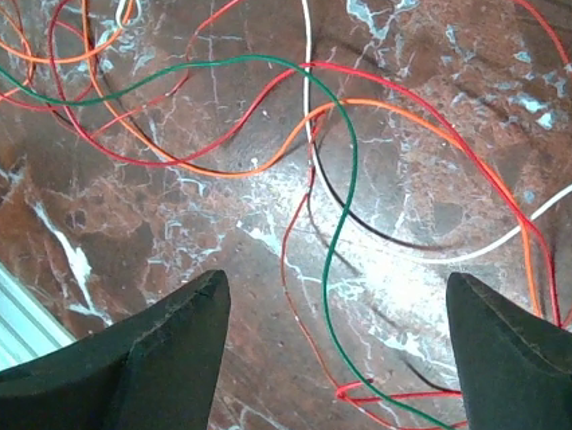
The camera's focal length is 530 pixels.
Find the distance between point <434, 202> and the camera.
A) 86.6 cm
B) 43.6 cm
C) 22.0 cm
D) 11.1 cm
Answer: C
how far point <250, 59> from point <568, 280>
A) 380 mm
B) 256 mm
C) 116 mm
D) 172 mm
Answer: D
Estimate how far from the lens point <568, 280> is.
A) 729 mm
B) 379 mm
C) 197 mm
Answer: C
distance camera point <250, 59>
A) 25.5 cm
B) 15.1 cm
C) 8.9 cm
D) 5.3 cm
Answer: A
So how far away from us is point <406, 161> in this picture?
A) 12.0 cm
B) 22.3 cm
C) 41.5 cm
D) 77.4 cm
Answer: B
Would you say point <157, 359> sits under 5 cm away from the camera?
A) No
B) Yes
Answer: A
